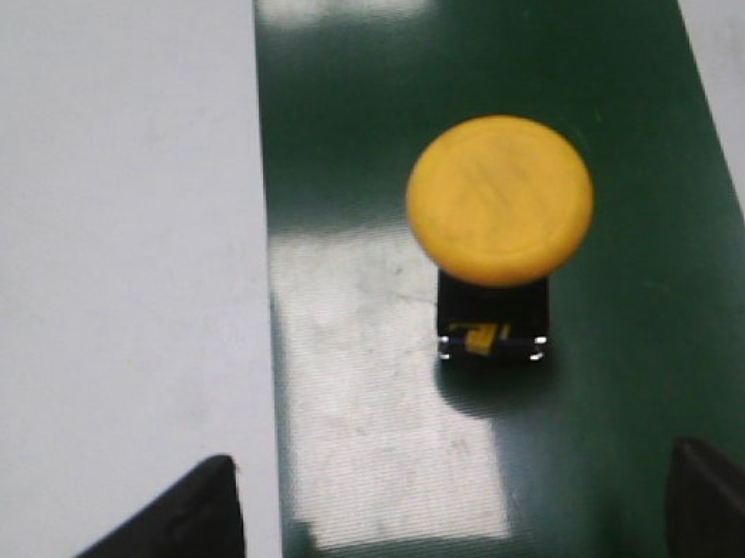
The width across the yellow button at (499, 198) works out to 3.5 cm.
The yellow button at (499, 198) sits 13.3 cm from the camera.
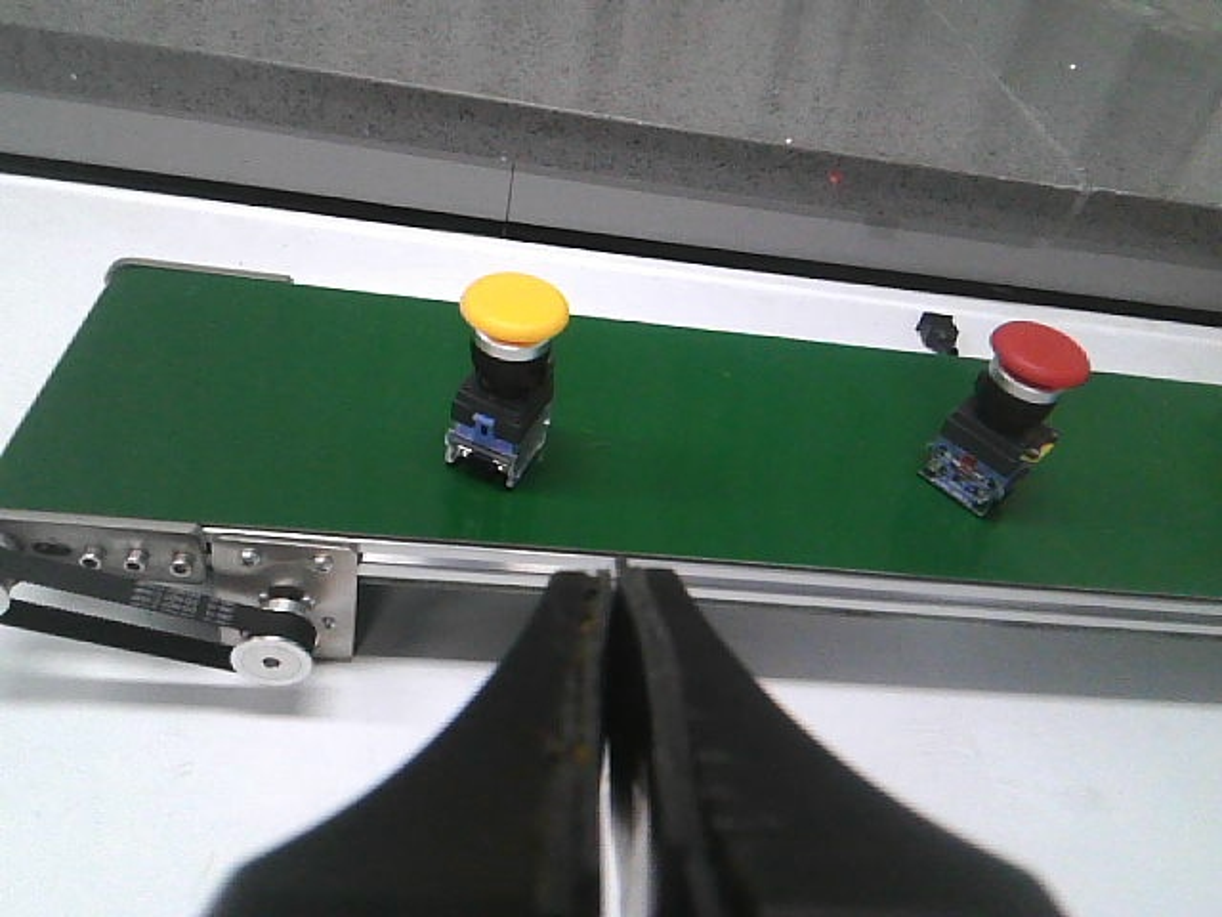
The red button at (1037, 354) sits 36.1 cm from the camera.
